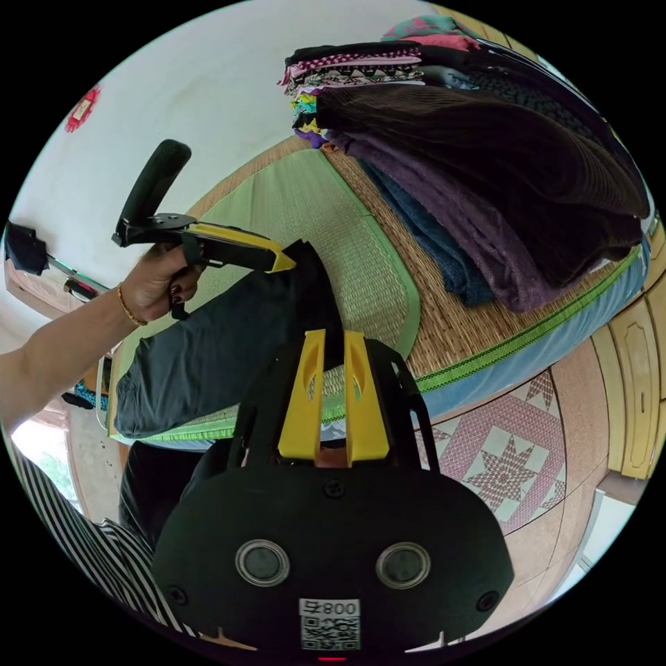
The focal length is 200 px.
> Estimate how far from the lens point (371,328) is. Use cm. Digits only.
21.6
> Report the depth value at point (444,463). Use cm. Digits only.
78.2
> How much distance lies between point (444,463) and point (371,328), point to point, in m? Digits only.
0.983
